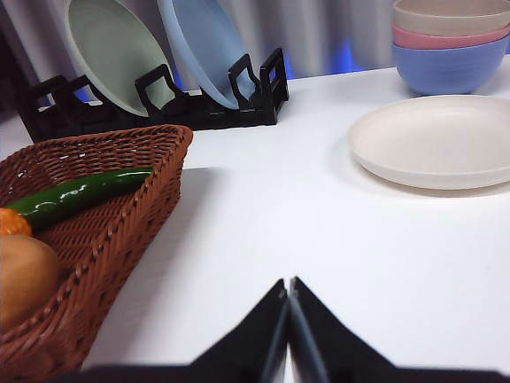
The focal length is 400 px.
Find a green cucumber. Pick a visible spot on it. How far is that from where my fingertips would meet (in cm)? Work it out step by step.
Where the fingertips would meet: pixel (292, 307), depth ≈ 12.3 cm
Green cucumber: pixel (79, 195), depth ≈ 38.2 cm
Ahead = object depth - fingertip depth = 38.2 - 12.3 = 25.9 cm
Right of the fingertips ≈ -20.1 cm
Down from the fingertips ≈ -4.5 cm
Total distance = √(ahead² + right² + down²) = √(25.9² + (-20.1)² + (-4.5)²) = 33.1 cm
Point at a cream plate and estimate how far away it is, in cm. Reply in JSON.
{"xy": [455, 140], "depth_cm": 43.5}
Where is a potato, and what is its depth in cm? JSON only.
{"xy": [24, 277], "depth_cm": 24.8}
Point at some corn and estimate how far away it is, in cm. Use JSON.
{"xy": [9, 221], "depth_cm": 31.1}
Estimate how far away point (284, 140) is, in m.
0.517
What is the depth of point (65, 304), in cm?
21.2
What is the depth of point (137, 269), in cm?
33.0
